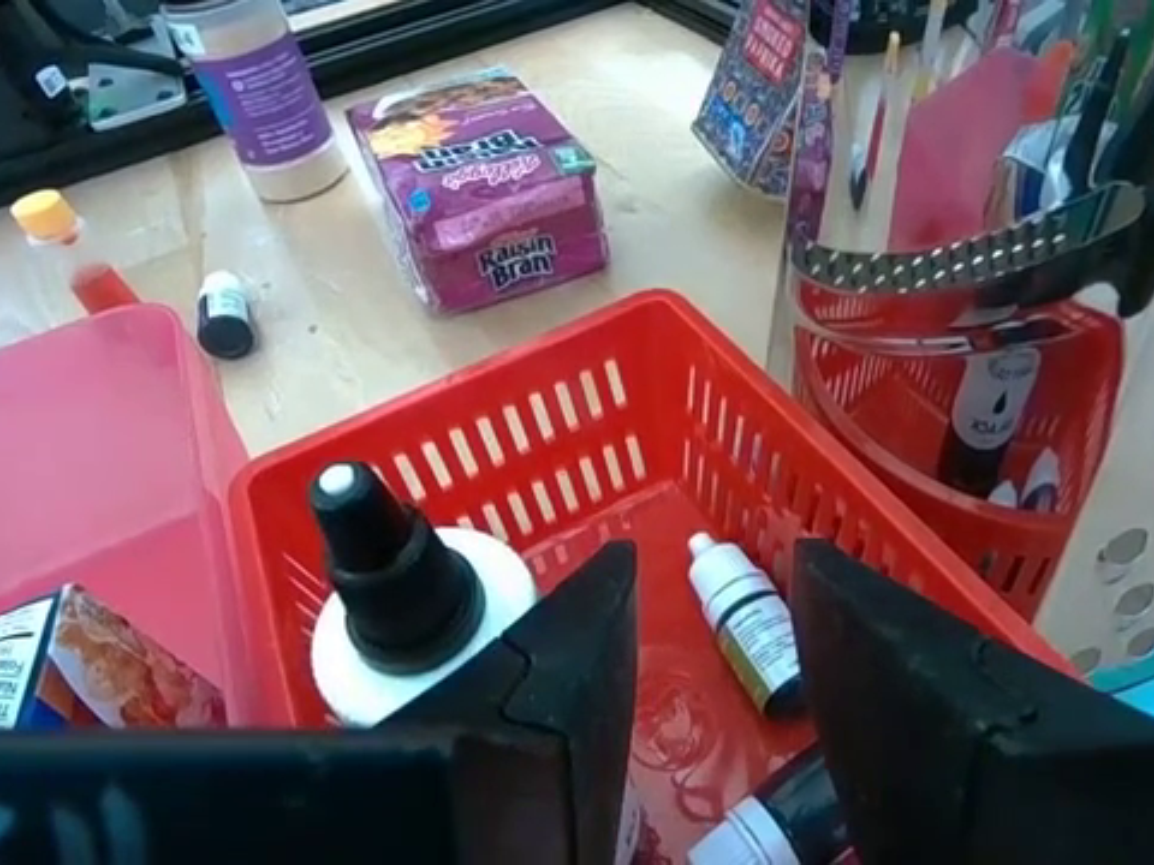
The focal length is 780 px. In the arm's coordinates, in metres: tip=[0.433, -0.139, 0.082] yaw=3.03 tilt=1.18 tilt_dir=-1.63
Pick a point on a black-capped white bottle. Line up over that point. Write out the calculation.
Black-capped white bottle: at (397, 589)
Spot straight below the gripper: (737, 789)
Error right in the picture ≈ -0.033 m
Error up in the picture ≈ -0.019 m (measured in the arm's xy plane; from this camera angle, the point appears above the landing spot)
Picture right, in the arm's axes = (cos(yaw), sin(yaw)) = (cos(3.03), sin(3.03)) = (-0.994, 0.111)
Picture up, in the arm's axes = (-sin(yaw), cos(yaw)) = (-0.111, -0.994)
Move = error right × picture right + error up × picture up = -0.033 × (-0.994, 0.111) + (-0.019) × (-0.111, -0.994) = (0.035, 0.015) m
New position = tip + move = (0.433, -0.139) + (0.035, 0.015) = (0.468, -0.124) m
Distance to move = √(0.035² + 0.015²) = 0.038 m
Lined up already (within 0.02 m)? 0.038 ≥ 0.02, so no
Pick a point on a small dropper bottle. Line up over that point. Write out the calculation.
Small dropper bottle: at (741, 618)
Spot straight below the gripper: (737, 789)
Error right in the picture ≈ 0.004 m
Error up in the picture ≈ 0.029 m
Picture right, in the arm's axes = (cos(yaw), sin(yaw)) = (cos(3.03), sin(3.03)) = (-0.994, 0.111)
Picture up, in the arm's axes = (-sin(yaw), cos(yaw)) = (-0.111, -0.994)
Move = error right × picture right + error up × picture up = 0.004 × (-0.994, 0.111) + 0.029 × (-0.111, -0.994) = (-0.007, -0.028) m
New position = tip + move = (0.433, -0.139) + (-0.007, -0.028) = (0.426, -0.167) m
Distance to move = √((-0.007)² + (-0.028)²) = 0.029 m
Lined up already (within 0.02 m)? 0.029 ≥ 0.02, so no
